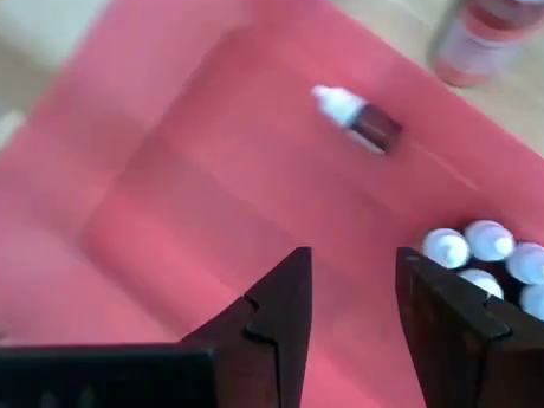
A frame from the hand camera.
Which object is farther from the gripper's fingertips in 3D space, the stray bottle at x=374, y=129 or the white-capped bottle at x=445, y=244?
A) the stray bottle B) the white-capped bottle
Answer:
A
To bring the stray bottle at x=374, y=129 to the red tray at x=176, y=170, is the motion to the right or to the left in the image?
A) left B) right
Answer:
A
is the red tray at x=176, y=170 down or up from the white-capped bottle at x=445, y=244 in the frame
A) up B) down
Answer:
A
i'm wondering: would 60 millimeters forward take the fingertips past the red tray at x=176, y=170?
A) No B) Yes
Answer:
A
